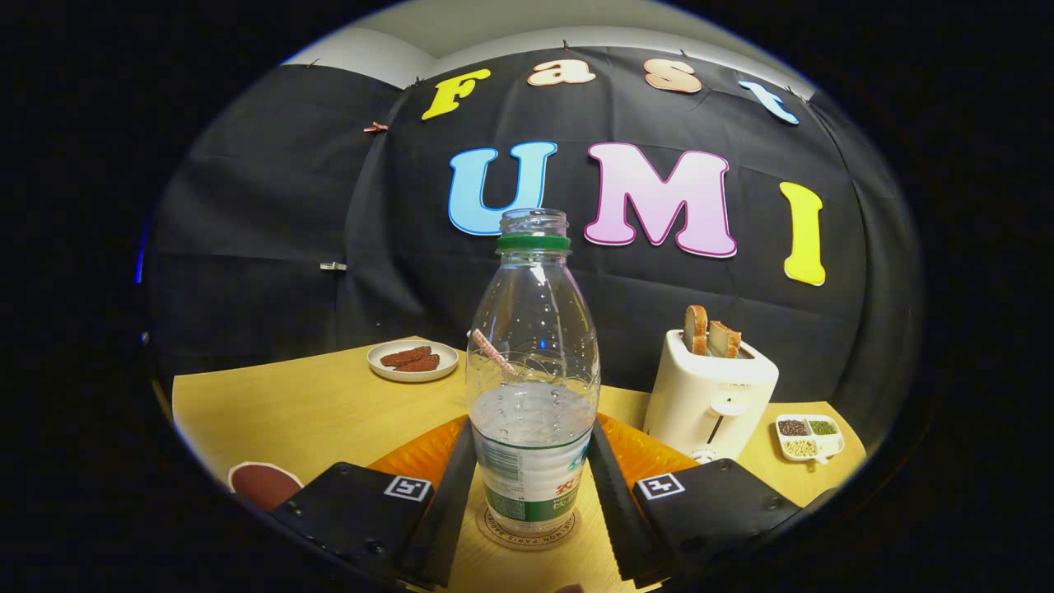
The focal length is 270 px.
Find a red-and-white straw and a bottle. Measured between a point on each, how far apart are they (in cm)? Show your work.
Red-and-white straw: pixel (484, 344), depth ~ 10.1 cm
Bottle: pixel (532, 377), depth ~ 9.6 cm
Difference across the image ~ 2.3 cm
Depth difference = 10.1 - 9.6 = 0.5 cm
Total distance = sqrt(difference across the image**2 + depth difference**2) = sqrt(2.3**2 + 0.5**2) = 2.4 cm
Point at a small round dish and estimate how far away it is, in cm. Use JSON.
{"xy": [385, 348], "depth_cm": 57.9}
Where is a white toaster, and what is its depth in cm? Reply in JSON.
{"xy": [711, 394], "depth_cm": 17.8}
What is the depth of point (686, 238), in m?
0.465
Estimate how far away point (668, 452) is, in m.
0.089
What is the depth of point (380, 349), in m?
0.562
